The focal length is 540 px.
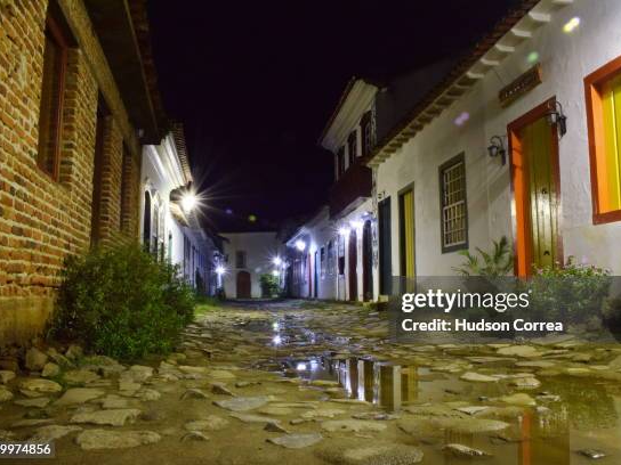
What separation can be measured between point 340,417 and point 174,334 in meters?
3.42

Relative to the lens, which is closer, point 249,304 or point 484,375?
point 484,375

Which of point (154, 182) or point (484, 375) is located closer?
point (484, 375)

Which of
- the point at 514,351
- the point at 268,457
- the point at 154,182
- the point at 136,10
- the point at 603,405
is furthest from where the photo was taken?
the point at 154,182

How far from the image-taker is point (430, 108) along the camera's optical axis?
1039 centimetres

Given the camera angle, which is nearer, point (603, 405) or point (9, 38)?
point (603, 405)

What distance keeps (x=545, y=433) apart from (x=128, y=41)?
6.43 meters

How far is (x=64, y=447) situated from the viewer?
2322 millimetres

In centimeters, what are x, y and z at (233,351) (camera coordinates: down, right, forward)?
(128, -82, 584)

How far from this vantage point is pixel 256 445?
2.38m

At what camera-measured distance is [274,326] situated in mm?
9403

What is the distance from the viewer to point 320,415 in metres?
2.91

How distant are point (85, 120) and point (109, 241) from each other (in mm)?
2228

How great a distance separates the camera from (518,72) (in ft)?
25.7

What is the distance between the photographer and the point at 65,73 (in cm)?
574

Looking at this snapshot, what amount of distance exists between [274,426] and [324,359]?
8.71 ft

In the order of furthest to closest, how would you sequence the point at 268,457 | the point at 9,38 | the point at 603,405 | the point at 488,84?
the point at 488,84, the point at 9,38, the point at 603,405, the point at 268,457

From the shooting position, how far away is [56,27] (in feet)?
17.6

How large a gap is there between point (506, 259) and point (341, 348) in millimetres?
3377

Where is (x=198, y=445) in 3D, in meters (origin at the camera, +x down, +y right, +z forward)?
(0.93, -0.49, 2.38)

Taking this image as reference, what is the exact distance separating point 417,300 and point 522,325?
3398 mm

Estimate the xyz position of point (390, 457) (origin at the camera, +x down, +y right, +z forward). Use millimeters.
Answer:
(903, 323, 2164)

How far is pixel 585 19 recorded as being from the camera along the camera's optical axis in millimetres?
6342
